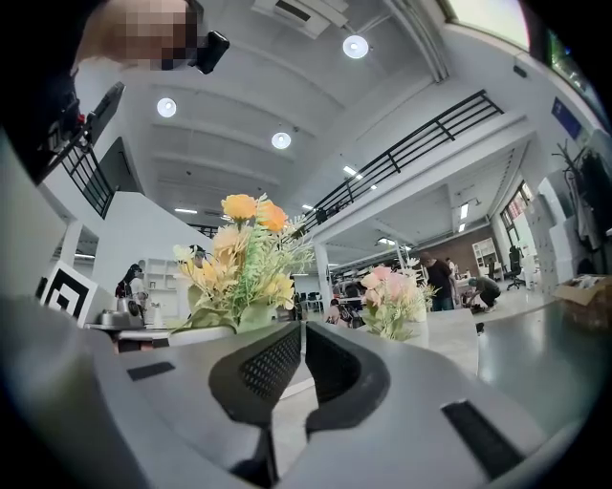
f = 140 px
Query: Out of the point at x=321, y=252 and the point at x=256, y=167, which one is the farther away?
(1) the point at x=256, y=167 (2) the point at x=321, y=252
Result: 1
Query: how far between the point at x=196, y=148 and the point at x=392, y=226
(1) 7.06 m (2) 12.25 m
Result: 1
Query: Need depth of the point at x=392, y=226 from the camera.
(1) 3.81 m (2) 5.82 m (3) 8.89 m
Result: 1
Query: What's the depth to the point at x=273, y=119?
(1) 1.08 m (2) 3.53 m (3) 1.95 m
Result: 2
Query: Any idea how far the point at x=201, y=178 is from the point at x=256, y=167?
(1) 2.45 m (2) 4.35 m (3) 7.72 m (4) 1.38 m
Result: 1
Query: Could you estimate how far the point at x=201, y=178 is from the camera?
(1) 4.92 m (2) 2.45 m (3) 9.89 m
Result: 1
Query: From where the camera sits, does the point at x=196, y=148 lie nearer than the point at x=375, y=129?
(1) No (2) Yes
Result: 1
